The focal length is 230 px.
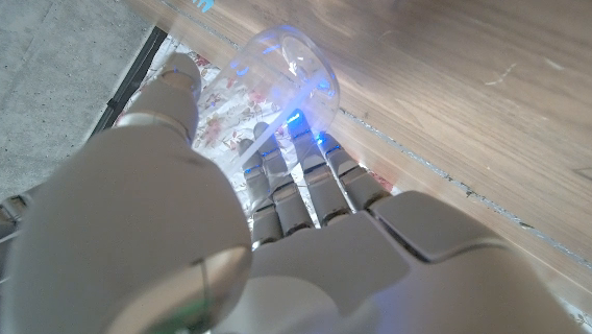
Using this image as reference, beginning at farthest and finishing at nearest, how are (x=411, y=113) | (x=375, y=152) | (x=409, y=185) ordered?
(x=409, y=185) > (x=375, y=152) > (x=411, y=113)

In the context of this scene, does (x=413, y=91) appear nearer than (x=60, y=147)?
Yes

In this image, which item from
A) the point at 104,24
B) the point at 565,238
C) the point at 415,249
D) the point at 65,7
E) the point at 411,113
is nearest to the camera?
the point at 415,249

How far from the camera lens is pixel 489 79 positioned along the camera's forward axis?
4.63 inches

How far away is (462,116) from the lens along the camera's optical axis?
0.16m

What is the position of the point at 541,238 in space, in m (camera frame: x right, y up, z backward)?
(0.265, -0.071, -0.253)

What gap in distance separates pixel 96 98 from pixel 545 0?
975mm

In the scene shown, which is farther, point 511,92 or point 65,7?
point 65,7

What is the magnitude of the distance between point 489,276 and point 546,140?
126mm

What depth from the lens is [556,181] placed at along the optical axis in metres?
0.15

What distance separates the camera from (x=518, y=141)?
14.3cm

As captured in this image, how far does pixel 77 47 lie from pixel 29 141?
0.919ft

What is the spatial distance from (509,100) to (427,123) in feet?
0.24

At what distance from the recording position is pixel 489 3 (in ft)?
0.29

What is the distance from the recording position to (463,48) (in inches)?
4.39

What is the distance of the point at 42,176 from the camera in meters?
0.72

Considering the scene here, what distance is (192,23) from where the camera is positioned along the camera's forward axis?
1.278ft

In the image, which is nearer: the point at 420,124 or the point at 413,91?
the point at 413,91

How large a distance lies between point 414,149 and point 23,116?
3.037ft

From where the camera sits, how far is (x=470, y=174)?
22.6 cm

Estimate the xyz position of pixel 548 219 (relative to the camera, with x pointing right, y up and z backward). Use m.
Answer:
(0.219, -0.042, -0.204)

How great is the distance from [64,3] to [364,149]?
2.543 ft

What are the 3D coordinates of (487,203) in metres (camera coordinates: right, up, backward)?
(0.212, -0.037, -0.260)
